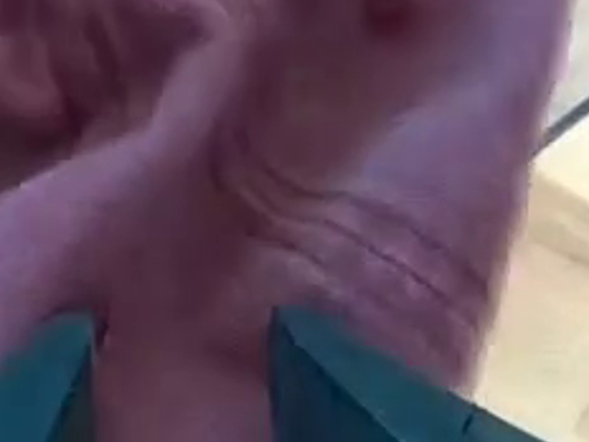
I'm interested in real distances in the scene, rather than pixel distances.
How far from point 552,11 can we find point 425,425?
0.274 ft

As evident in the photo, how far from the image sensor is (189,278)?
119mm

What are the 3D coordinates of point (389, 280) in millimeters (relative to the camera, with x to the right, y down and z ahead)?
(12, 8, 120)

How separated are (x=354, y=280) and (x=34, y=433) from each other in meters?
0.061

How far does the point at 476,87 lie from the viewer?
5.20 inches

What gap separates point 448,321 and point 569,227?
5.44 inches

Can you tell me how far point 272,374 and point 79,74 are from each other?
0.061 metres

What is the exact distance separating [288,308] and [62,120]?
0.174 feet

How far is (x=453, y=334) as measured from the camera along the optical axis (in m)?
0.123

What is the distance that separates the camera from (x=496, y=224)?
129mm

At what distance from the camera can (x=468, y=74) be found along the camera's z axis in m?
0.133

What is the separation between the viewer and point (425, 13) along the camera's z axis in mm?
137

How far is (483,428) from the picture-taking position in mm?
78

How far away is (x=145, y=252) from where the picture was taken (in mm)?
116

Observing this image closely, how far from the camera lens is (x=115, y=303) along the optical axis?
113mm

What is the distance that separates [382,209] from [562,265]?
5.55 inches

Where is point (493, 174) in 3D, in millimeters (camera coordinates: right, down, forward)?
(28, -7, 129)

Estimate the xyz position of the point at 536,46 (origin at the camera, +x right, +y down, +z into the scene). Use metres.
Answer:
(0.036, -0.026, 0.135)
